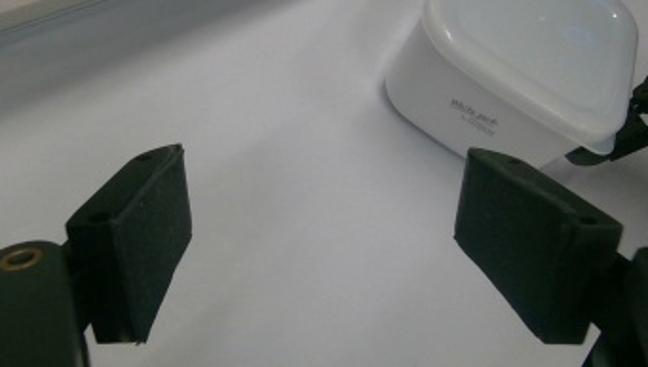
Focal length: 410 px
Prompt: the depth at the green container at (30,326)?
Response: I don't see a green container.

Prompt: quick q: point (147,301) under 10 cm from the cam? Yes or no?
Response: yes

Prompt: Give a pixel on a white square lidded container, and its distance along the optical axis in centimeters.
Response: (531,42), 22 cm

